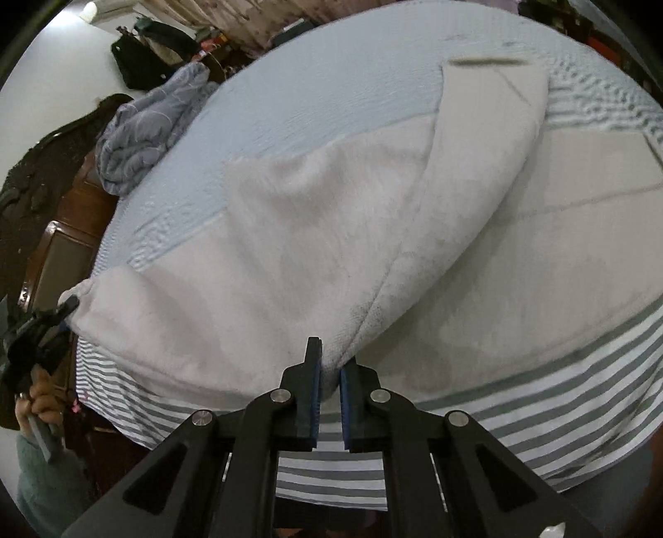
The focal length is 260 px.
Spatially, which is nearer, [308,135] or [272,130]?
[308,135]

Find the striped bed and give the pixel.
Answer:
[538, 414]

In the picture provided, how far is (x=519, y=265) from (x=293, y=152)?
25.8 cm

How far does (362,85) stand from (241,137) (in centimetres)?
22.3

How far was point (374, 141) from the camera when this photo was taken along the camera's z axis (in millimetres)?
202

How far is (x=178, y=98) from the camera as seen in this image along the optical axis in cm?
73.5

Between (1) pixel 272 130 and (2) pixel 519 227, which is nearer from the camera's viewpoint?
(2) pixel 519 227

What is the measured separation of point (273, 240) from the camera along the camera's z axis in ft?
0.673

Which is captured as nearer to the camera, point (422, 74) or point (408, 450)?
point (408, 450)

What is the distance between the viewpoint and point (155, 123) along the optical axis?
63.8 cm

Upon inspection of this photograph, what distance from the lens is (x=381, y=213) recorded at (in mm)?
174

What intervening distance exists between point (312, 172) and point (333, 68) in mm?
343

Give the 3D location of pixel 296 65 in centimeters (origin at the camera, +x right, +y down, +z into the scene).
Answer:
(-8.6, -55.3, 47.6)

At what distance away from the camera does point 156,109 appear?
63.1 cm

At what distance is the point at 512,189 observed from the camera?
136 millimetres

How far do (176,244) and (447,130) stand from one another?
36.4 cm

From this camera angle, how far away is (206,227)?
0.284 metres

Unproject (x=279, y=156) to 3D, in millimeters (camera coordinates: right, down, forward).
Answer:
(-62, -151, 281)
